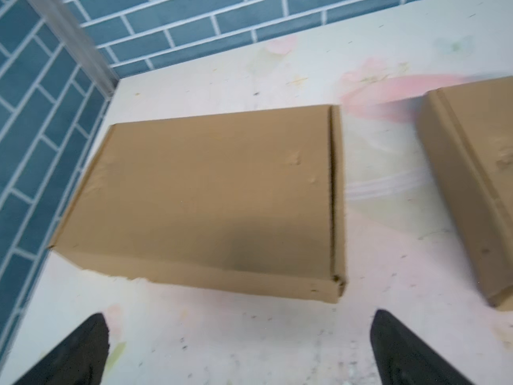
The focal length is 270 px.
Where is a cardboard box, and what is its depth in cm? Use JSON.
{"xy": [208, 200], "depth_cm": 24.9}
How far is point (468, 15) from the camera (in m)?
0.362
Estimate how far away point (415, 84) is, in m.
0.324
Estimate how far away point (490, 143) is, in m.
0.210
